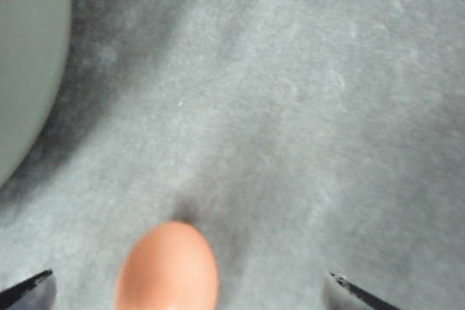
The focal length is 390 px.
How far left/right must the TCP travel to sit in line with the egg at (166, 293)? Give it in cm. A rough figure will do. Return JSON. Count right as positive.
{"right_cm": -1}
